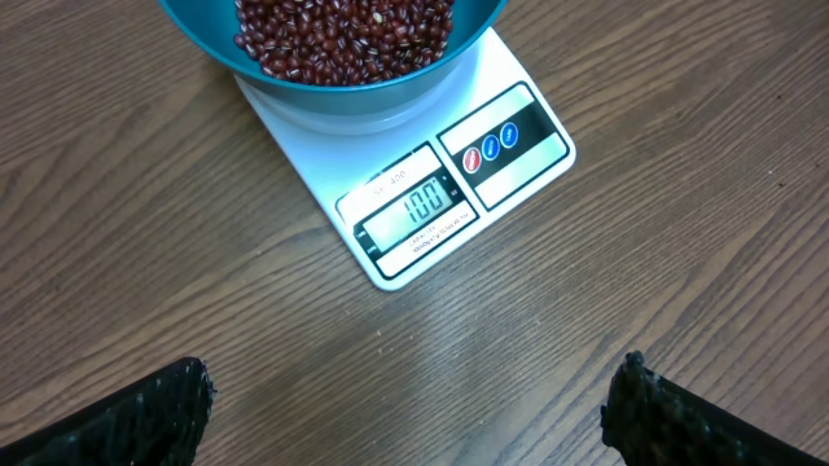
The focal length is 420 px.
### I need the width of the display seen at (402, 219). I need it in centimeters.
I'd put it at 2.0 centimeters.

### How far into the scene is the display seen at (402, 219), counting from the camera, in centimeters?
Its depth is about 24.6 centimeters.

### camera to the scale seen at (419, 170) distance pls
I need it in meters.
Looks like 0.249 meters.

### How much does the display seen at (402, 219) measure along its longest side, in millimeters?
51 millimeters.

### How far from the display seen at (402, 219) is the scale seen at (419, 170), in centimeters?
Just about 3.1 centimeters.

